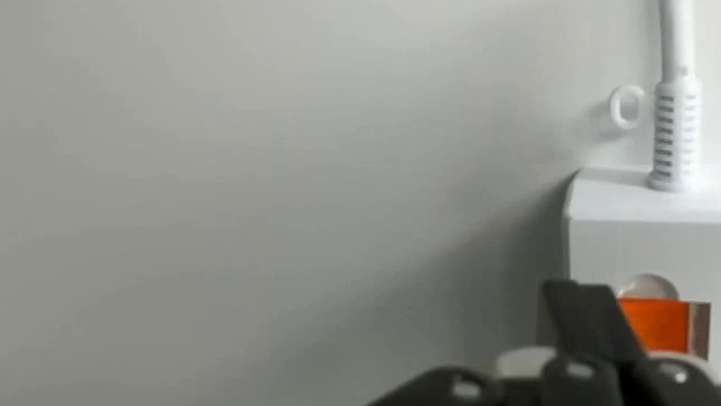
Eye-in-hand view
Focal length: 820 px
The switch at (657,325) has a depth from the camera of 0.231 m.
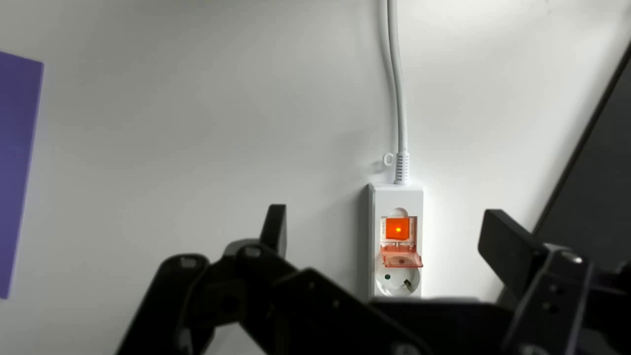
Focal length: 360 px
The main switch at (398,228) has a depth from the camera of 0.349 m.
